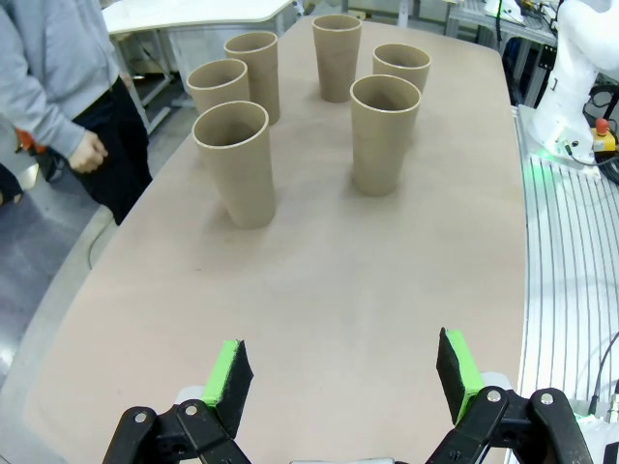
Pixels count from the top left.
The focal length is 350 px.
> How long would a straight line from the surface at column 176, row 119 to the surface at column 462, row 171 be (centimetres)? Just the number.
208.7
> How long would a straight line from the surface at column 458, row 349 to the surface at column 592, row 291 be (centimetres)? Just the number.
67.5
> How long would a straight line from the surface at column 284, row 370 to the surface at column 561, row 142 be (centimetres)? Just the number.
86.1
> Say which is nearer to the lens: the surface at column 462, row 171 or the surface at column 284, row 370.
surface at column 284, row 370
> Please report the distance between the lens and the surface at column 176, row 119. (Unit: centimetres) Just the number.
213.5
